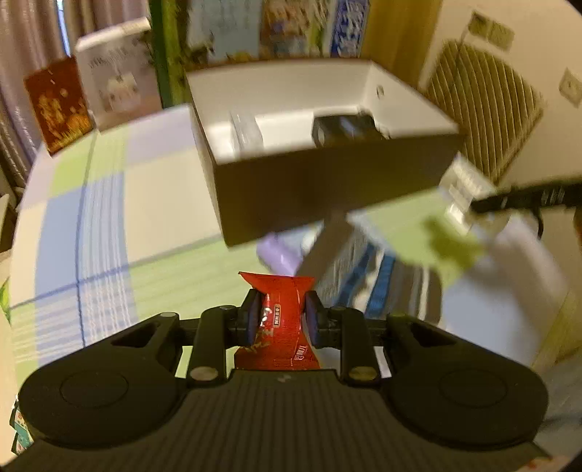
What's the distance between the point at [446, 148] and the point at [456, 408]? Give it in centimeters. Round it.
Looks like 35 cm.
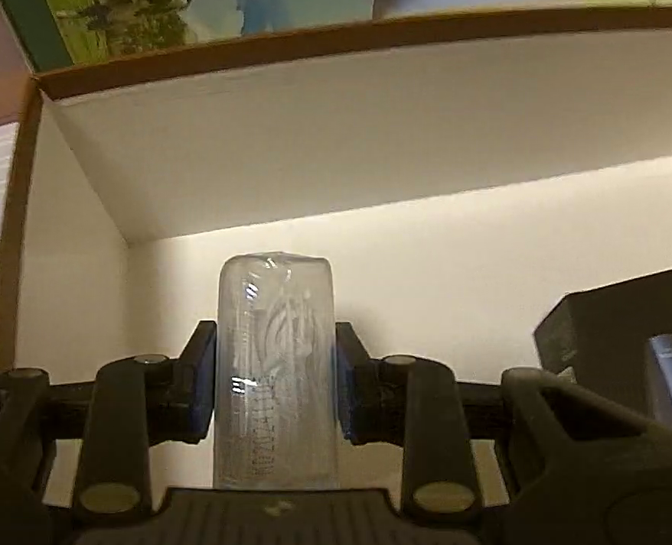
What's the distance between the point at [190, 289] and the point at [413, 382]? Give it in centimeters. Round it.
Looks like 18 cm.
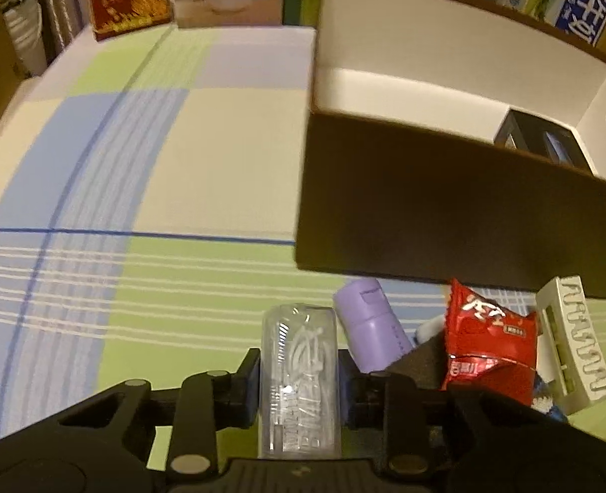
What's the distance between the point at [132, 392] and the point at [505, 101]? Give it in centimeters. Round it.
Looks like 45 cm.
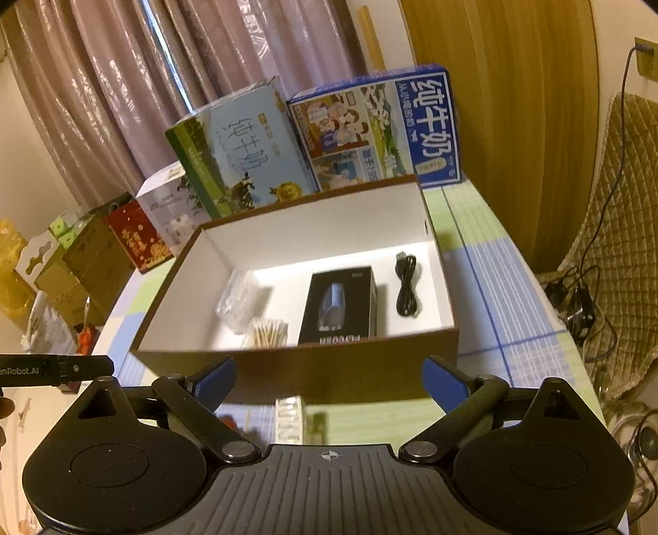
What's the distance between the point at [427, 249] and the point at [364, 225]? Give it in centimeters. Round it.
Looks like 10 cm.
